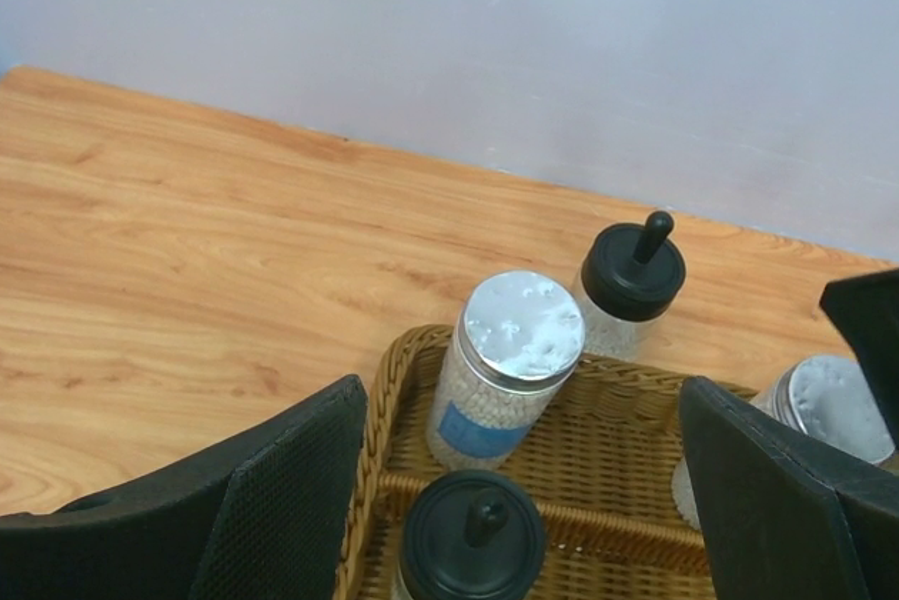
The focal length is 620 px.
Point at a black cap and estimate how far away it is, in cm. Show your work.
Location: (632, 269)
Edges: (583, 287), (681, 256)
Span in pixels = sqrt((681 - 583)^2 + (287 - 256)^2) = 103 px
Real span ≈ 6.6 cm
Distance from the camera = focal length * real span / span in pixels = 620 * 6.6 / 103 = 39.7 cm
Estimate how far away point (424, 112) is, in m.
0.516
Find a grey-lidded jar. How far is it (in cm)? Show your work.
Location: (520, 329)
Edges: (449, 346), (549, 401)
Span in pixels = sqrt((549 - 449)^2 + (401 - 346)^2) = 114 px
Real span ≈ 5.2 cm
Distance from the camera = focal length * real span / span in pixels = 620 * 5.2 / 114 = 28.3 cm
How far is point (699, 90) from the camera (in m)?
0.476
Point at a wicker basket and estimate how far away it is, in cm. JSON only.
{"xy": [621, 590], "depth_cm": 36.9}
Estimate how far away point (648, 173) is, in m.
0.545
